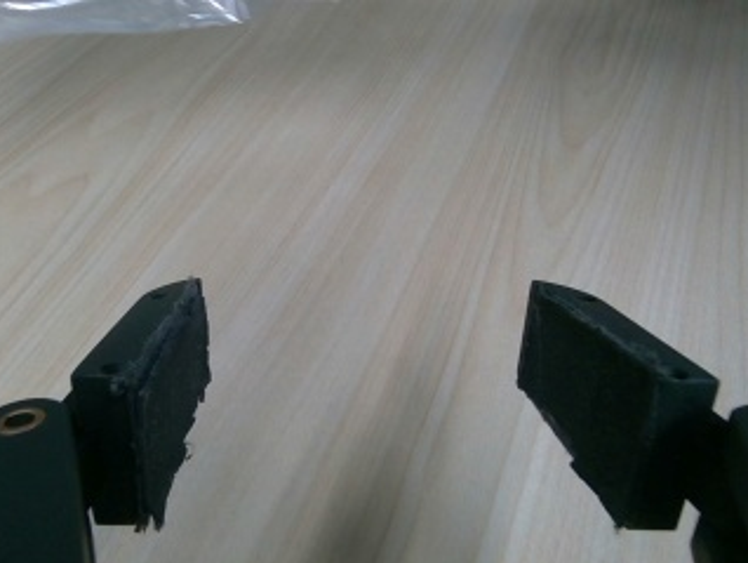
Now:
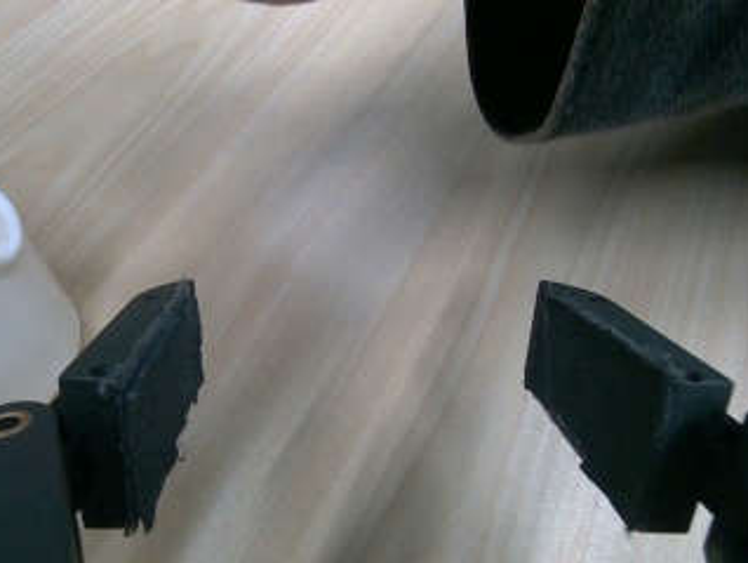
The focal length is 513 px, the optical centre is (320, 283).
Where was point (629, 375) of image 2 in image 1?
on the gripper
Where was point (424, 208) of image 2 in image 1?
[336, 395]
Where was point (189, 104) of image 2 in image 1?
[73, 257]
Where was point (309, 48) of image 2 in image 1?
[214, 180]
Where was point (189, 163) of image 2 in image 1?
[67, 339]
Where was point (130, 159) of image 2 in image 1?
out of view
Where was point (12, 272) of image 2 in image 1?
out of view
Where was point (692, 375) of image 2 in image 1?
on the gripper
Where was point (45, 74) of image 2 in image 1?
out of view
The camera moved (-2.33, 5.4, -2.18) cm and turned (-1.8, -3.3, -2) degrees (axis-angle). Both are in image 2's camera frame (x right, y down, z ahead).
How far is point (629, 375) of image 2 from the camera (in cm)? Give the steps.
Match in image 1: it moves with the camera, so can't triangulate
Depth by eye ≈ 7.4 cm
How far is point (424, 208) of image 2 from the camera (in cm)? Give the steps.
Match in image 1: (336, 395)
Lens distortion: small
Without the rotation = (336, 395) rotated by (1.8, 3.3, 2) degrees = (362, 380)
Disparity in y = 380 − 208 = 172 px
Pixels from centre = 380 − 283 = 97 px
Depth = (focal length × move down − pixels from centre × move ahead) / disparity = (513 × 5.4 − 97 × (-2.18)) / 172 = (2770.2 − (-211.46)) / 172 = 2981.66 / 172 = 17.3 cm
